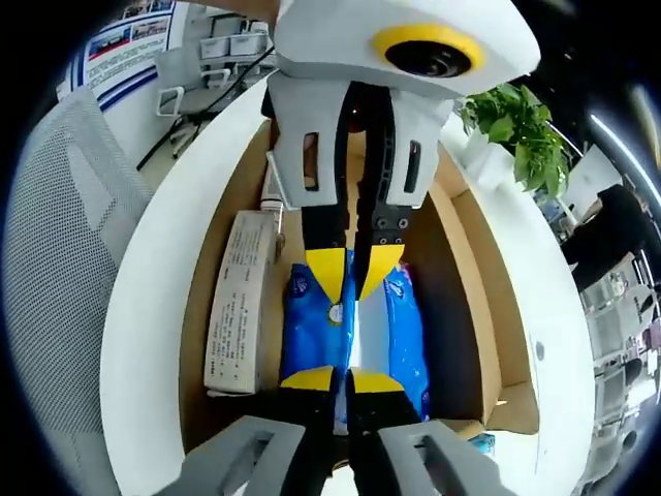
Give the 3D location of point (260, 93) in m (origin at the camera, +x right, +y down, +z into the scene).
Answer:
(-0.214, -0.461, 0.417)

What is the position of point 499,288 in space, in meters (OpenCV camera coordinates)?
(0.203, 0.029, 0.226)

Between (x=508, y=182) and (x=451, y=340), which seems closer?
(x=451, y=340)

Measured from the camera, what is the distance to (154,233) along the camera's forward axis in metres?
0.171

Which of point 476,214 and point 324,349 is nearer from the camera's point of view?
point 324,349

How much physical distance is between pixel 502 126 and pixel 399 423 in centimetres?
49.4

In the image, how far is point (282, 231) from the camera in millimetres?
199

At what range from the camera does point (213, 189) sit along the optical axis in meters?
0.221

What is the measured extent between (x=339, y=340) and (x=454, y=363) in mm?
78

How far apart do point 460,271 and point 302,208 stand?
11.0 centimetres

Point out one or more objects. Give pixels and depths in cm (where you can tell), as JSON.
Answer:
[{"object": "green plant", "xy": [516, 119]}, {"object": "soft pack", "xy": [310, 331], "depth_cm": 14.1}, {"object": "wall poster", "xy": [119, 41]}, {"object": "white printed carton", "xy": [235, 300], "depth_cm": 10.9}]

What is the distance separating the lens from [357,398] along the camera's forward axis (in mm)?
76

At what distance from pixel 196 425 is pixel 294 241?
0.586 ft

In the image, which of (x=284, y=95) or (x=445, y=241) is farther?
(x=445, y=241)

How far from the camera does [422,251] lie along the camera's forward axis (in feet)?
0.559

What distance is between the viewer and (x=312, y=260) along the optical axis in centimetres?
11.3

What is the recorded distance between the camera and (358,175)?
270 mm

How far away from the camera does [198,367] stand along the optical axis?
0.082m
